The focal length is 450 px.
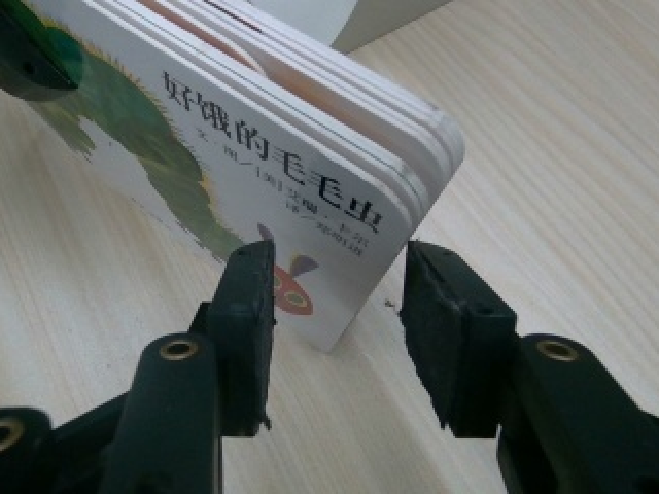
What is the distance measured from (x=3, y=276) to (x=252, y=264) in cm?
16.2

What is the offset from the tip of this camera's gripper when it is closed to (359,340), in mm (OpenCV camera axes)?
(11, 33, 79)

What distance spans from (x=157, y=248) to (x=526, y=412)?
0.563 feet

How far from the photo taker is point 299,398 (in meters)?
0.181

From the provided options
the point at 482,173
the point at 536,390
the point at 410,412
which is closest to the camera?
the point at 536,390

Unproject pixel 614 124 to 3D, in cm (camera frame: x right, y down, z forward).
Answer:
(15.1, -6.5, 24.6)

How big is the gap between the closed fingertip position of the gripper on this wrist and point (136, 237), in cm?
12.5

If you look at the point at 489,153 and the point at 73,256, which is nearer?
the point at 73,256

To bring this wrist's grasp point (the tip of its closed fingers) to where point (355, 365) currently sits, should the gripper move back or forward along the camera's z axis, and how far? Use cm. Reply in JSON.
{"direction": "forward", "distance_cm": 7.5}

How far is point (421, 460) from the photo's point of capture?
177 mm

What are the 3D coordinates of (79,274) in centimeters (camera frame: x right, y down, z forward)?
(-11.1, 1.2, 19.1)

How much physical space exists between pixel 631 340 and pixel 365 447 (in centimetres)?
12.6

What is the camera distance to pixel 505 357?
75mm

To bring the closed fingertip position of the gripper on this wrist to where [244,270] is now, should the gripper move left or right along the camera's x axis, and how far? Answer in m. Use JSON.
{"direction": "left", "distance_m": 0.018}

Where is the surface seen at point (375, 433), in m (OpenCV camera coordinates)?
(0.018, 0.074, 0.179)

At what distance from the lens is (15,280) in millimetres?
187

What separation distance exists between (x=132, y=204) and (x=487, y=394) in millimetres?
180

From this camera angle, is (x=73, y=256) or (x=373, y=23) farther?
(x=373, y=23)

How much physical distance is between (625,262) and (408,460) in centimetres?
13.7

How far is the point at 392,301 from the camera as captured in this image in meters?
0.199

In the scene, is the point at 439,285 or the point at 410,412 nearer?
the point at 439,285

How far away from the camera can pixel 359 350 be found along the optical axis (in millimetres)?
190

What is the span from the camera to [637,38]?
10.69 inches

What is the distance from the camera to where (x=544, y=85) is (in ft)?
0.826

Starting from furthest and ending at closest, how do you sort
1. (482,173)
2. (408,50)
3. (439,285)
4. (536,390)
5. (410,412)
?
1. (408,50)
2. (482,173)
3. (410,412)
4. (439,285)
5. (536,390)

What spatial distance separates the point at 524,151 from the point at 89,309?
0.222 meters

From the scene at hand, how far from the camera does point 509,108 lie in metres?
0.244
